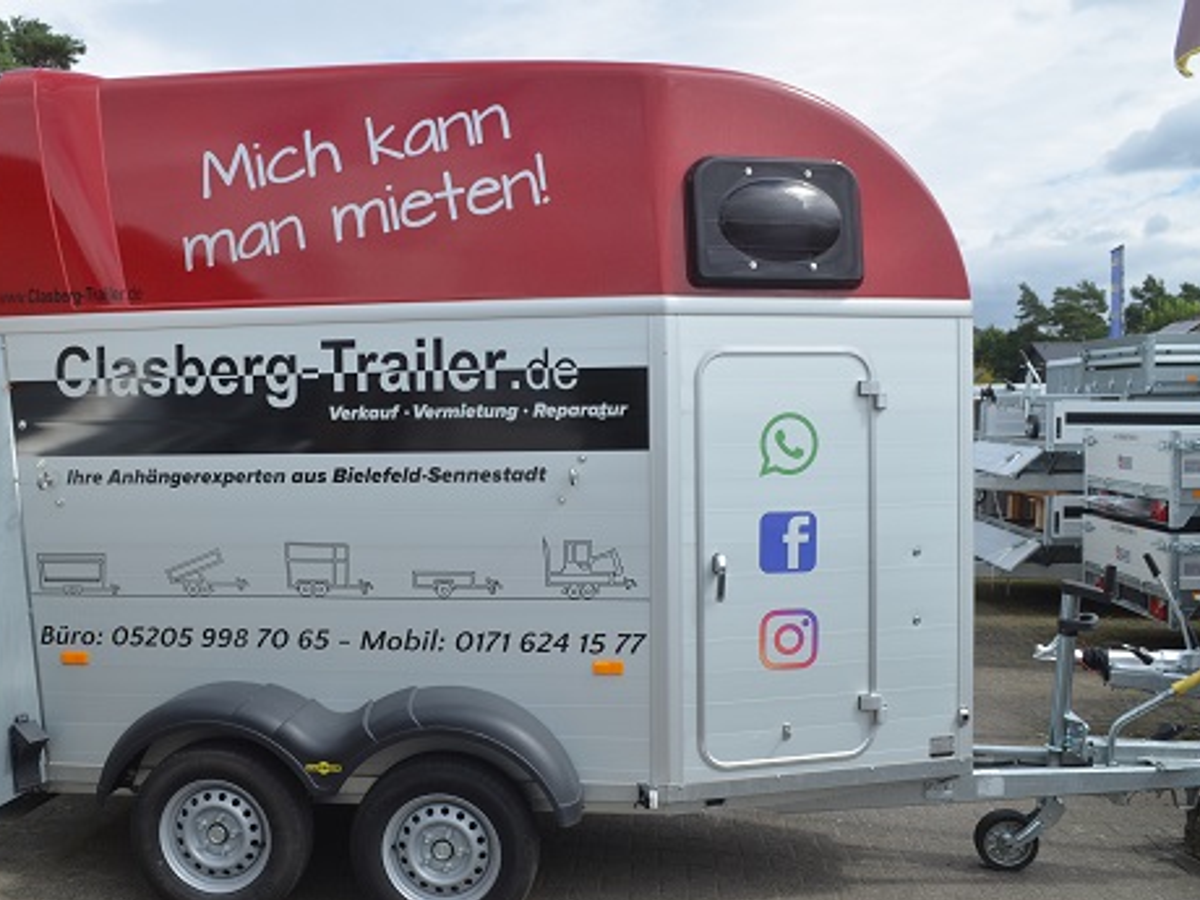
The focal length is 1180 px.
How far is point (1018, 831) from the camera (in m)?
4.252
